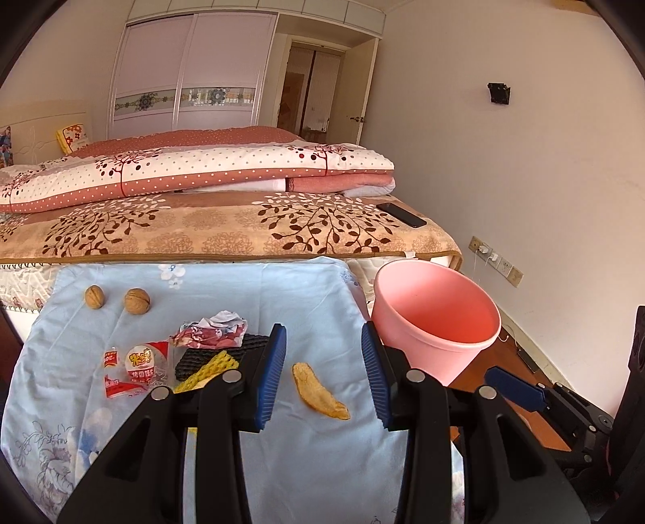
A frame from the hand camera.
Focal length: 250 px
From the viewpoint, the pink bin at (435, 319) is farther than the crumpled wrapper at (214, 333) by approximately 218 millimetres.
Seen from the camera, the phone at (401, 215) lies at a depth of 694 millimetres.
Looking through the camera, the yellow peel at (319, 391) is about 221 millimetres away.
